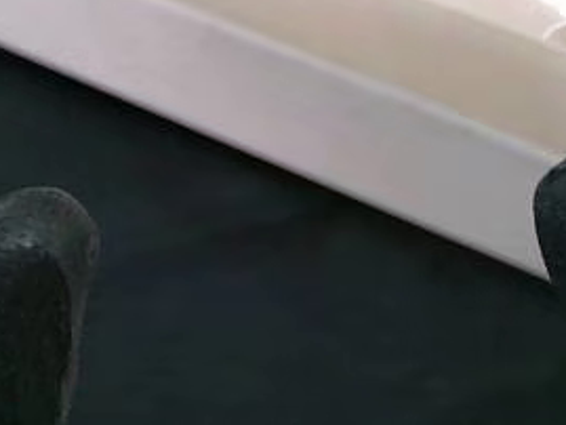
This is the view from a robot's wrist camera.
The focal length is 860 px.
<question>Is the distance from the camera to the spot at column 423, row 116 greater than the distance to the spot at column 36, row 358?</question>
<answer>Yes</answer>
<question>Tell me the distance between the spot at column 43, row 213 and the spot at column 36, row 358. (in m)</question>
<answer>Looks like 0.016m.</answer>
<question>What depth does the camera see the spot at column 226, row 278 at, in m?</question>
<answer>Maybe 0.221m.</answer>
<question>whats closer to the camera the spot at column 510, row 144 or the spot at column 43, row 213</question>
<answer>The spot at column 43, row 213 is in front.</answer>
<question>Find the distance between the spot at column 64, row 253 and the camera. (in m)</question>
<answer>That's 0.089m.</answer>
